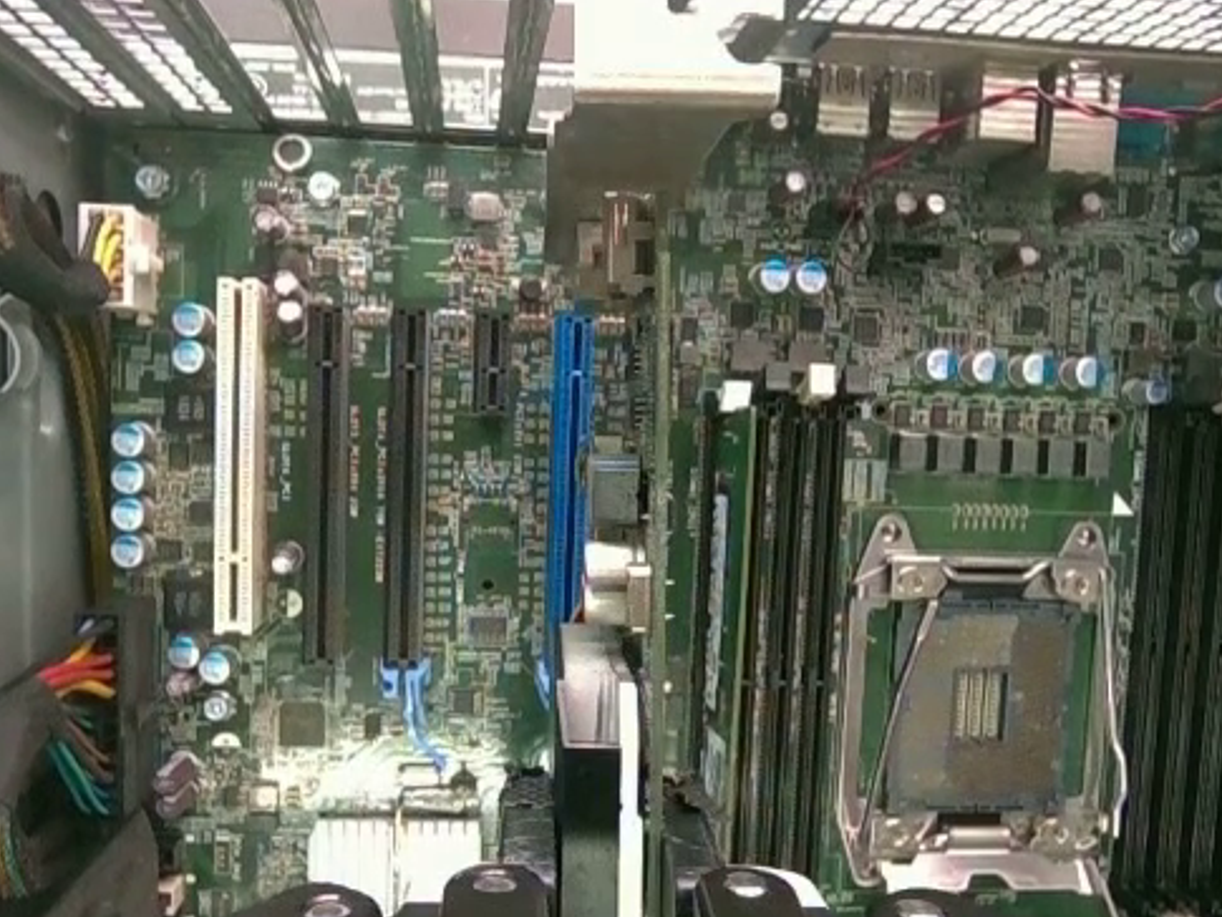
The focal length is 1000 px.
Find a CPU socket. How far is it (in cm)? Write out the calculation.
Position in the image: (976, 706)
Opposite edges: (971, 883), (983, 556)
Apparent size = √((983 − 971)² + (883 − 556)²) = 327 px
Actual size ≈ 8.8 cm
Depth = focal length × actual size ÷ apparent size = 1000 × 8.8 ÷ 327 = 26.9 cm
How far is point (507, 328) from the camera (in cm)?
24.9
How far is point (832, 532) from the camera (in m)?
0.262
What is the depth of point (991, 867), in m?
0.266
